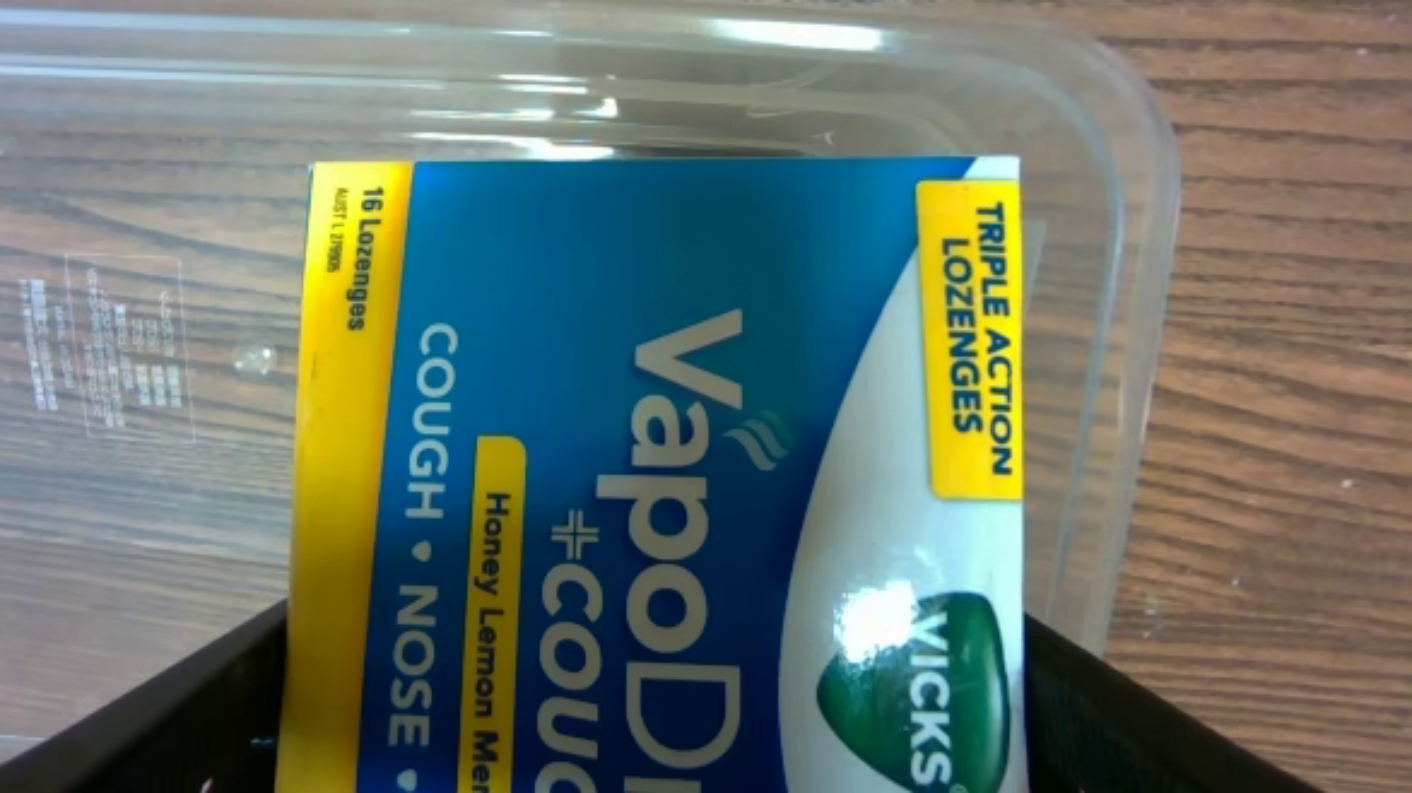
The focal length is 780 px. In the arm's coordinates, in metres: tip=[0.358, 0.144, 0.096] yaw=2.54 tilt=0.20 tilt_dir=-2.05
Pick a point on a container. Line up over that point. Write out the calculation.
Container: at (107, 114)
Spot straight below the gripper: (632, 642)
Error right in the picture ≈ -0.132 m
Error up in the picture ≈ 0.068 m
Picture right, in the arm's axes = (cos(yaw), sin(yaw)) = (cos(2.54), sin(2.54)) = (-0.824, 0.566)
Picture up, in the arm's axes = (-sin(yaw), cos(yaw)) = (-0.566, -0.824)
Move = error right × picture right + error up × picture up = -0.132 × (-0.824, 0.566) + 0.068 × (-0.566, -0.824) = (0.070, -0.131) m
New position = tip + move = (0.358, 0.144) + (0.070, -0.131) = (0.428, 0.013) m
Distance to move = √(0.070² + (-0.131)²) = 0.149 m
Lined up to begin with (within 0.02 m)? 0.149 ≥ 0.02, so no
